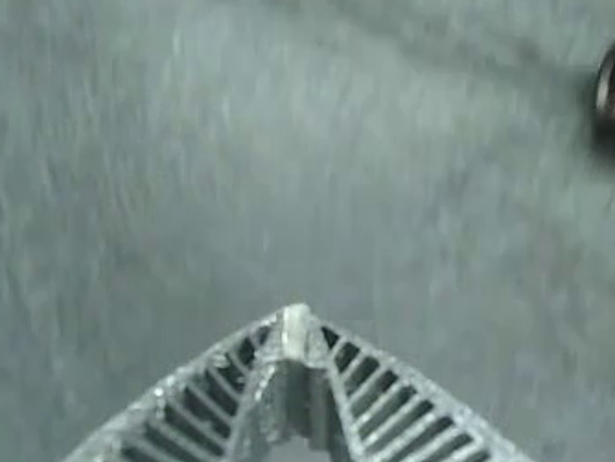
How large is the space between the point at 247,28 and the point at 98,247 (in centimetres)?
5.5

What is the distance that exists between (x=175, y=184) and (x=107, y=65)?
0.029 m

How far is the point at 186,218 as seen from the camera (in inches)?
6.62

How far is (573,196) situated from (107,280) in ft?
0.321

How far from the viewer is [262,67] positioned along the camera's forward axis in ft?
0.580

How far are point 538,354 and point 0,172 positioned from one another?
0.112 meters

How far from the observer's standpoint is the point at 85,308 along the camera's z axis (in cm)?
16.2

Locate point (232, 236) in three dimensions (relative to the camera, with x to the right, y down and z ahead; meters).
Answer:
(-0.015, 0.001, 0.168)

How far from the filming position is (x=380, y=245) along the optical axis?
170 millimetres

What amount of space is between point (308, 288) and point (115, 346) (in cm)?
3.8

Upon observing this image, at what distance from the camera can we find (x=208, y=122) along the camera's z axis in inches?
6.82

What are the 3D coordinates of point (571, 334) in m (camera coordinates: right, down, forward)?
(0.055, 0.021, 0.170)

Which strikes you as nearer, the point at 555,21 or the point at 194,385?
the point at 194,385

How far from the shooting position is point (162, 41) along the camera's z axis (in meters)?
0.176

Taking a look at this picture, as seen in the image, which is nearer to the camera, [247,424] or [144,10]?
[247,424]

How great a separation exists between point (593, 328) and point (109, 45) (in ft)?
0.380

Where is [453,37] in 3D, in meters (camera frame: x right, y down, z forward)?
(0.032, -0.043, 0.183)

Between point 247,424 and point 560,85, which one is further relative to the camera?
point 560,85

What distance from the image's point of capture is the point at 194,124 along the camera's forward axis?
0.173 meters

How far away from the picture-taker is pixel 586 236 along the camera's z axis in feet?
0.576

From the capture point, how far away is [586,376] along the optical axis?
168mm
